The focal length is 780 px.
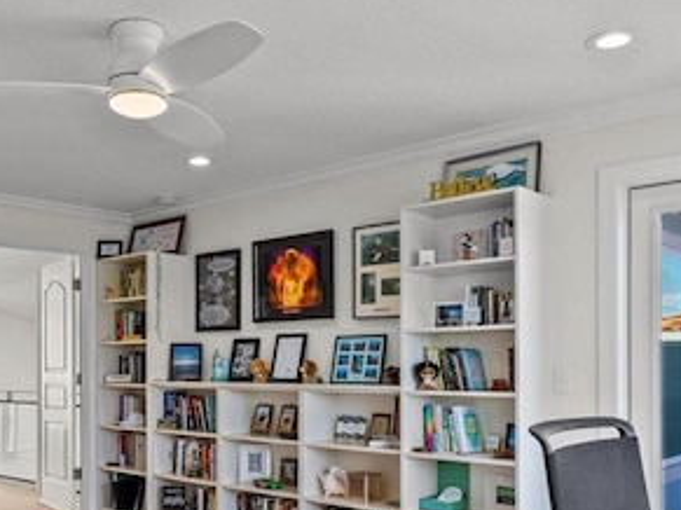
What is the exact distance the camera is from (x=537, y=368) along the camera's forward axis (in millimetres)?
3779

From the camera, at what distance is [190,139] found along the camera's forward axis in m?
3.05

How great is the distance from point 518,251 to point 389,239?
3.16 ft

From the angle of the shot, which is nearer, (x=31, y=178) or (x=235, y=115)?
(x=235, y=115)

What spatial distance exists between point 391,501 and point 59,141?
264 cm

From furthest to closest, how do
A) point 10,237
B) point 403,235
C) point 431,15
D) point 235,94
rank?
1. point 10,237
2. point 403,235
3. point 235,94
4. point 431,15

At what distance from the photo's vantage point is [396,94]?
140 inches

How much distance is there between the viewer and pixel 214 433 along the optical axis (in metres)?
4.87

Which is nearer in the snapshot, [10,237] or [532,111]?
[532,111]

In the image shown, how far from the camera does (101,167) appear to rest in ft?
14.8

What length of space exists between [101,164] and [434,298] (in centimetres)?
202

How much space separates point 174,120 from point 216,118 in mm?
889

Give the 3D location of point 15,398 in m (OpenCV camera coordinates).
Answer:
(-3.56, 1.56, 8.04)

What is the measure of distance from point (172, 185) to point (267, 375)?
137 cm

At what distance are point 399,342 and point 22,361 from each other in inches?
227

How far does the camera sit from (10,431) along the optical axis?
804 centimetres

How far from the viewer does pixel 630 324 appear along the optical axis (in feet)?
12.2

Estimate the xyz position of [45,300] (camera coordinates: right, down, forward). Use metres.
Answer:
(-2.39, 0.36, 6.08)

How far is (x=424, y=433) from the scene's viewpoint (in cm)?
401

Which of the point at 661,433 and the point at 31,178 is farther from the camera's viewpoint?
the point at 31,178

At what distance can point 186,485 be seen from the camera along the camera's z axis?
5205mm

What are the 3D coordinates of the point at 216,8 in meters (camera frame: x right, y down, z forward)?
(-0.41, -0.77, 2.60)

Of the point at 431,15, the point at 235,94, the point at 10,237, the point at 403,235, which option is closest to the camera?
the point at 431,15
